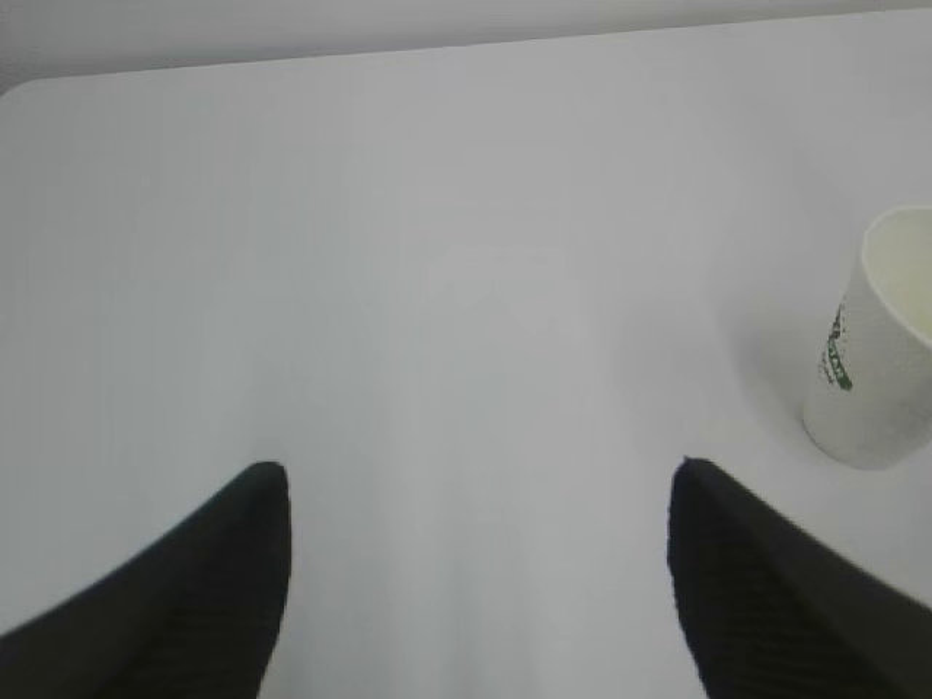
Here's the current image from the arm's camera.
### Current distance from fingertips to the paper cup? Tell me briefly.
Roughly 0.261m.

